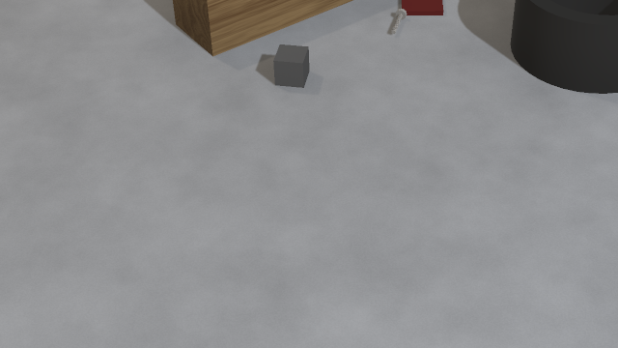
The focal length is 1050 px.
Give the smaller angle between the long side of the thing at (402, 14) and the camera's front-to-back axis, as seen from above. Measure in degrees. Approximately 18 deg.
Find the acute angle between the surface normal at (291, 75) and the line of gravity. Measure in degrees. Approximately 90 deg.
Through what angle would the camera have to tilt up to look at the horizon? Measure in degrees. Approximately 40 deg.
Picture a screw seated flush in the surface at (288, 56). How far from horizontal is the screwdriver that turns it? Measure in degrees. Approximately 89 deg.
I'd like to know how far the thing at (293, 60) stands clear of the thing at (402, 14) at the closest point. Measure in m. Approximately 0.065 m.
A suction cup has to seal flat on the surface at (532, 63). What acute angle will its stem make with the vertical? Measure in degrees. Approximately 90 deg.
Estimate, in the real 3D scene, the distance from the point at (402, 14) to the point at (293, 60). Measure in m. Approximately 0.102 m.
